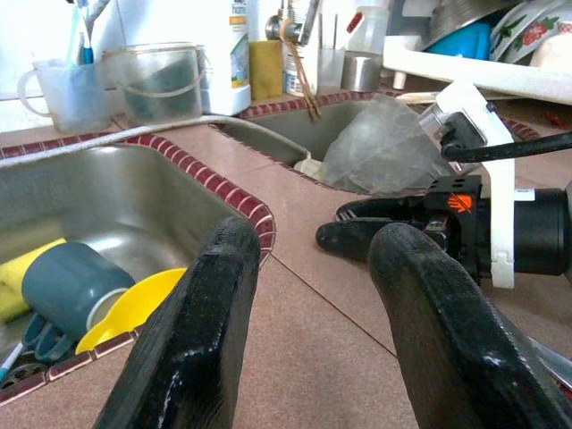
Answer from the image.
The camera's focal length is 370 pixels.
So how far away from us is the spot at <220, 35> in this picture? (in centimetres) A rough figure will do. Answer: It's roughly 47 centimetres from the lens.
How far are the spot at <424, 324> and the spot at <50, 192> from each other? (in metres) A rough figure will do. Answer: It comes to 0.47 metres.
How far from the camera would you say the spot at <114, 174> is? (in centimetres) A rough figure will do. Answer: About 45 centimetres from the camera.
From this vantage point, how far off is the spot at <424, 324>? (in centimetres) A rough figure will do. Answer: That's 7 centimetres.
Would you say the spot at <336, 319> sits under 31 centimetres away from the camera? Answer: Yes
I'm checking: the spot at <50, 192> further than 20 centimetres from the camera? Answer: Yes
